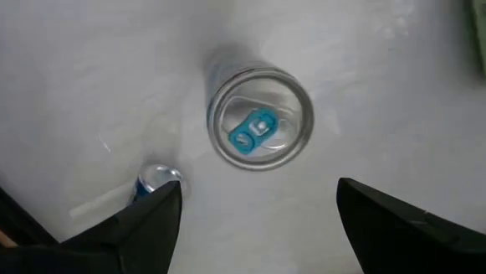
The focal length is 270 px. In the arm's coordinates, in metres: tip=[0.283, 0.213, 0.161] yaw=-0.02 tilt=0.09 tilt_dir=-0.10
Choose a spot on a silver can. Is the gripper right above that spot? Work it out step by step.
Silver can: at (261, 112)
Spot straight below the gripper: (249, 166)
Gap right in the picture: about 0.003 m
Gap up in the picture: about 0.028 m
Picture right, in the arm's axes = (cos(yaw), sin(yaw)) = (cos(-0.02), sin(-0.02)) = (1.000, -0.020)
Picture up, in the arm's axes = (-sin(yaw), cos(yaw)) = (0.020, 1.000)
Move = gap right * picture right + gap up * picture up = 0.003 * (1.000, -0.020) + 0.028 * (0.020, 1.000) = (0.004, 0.028) m
Target = tip + move = (0.283, 0.213) + (0.004, 0.028) = (0.287, 0.241) m
Distance to move = sqrt(0.004^2 + 0.028^2) = 0.028 m
Lined up (within 0.02 m)? 0.028 >= 0.02, so no
